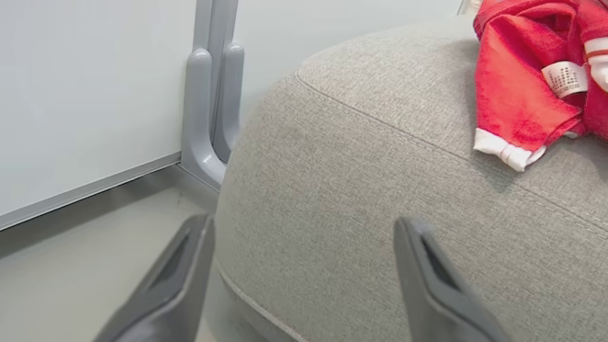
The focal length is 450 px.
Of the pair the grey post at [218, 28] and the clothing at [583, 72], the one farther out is the grey post.
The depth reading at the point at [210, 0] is 59.9 centimeters.
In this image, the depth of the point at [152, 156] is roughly 64.2 centimeters.
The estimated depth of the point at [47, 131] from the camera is 48.8 centimeters.
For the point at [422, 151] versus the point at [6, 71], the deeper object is the point at [6, 71].
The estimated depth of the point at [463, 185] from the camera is 29.9 centimeters.
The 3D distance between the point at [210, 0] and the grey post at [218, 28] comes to 4.2 centimeters.
